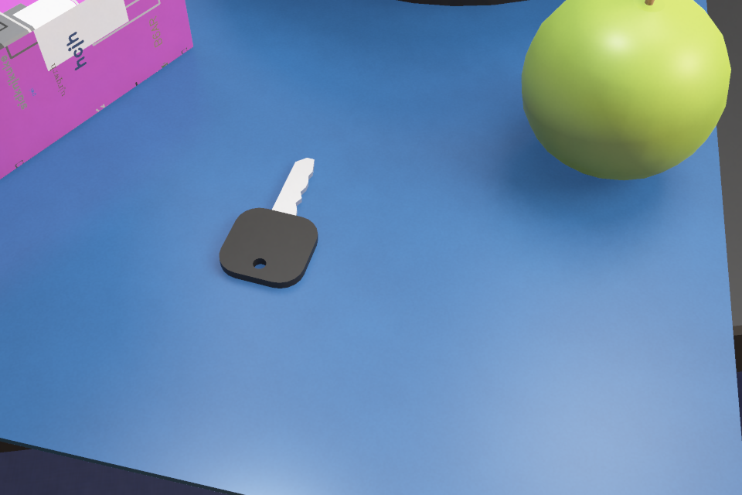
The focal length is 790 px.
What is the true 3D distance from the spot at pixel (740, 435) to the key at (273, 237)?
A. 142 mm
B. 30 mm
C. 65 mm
A
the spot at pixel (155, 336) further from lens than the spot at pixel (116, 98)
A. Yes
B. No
B
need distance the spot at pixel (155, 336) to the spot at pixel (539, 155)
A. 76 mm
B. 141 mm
B
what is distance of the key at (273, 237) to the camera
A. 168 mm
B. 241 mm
B
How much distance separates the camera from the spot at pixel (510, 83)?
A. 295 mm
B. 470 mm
A
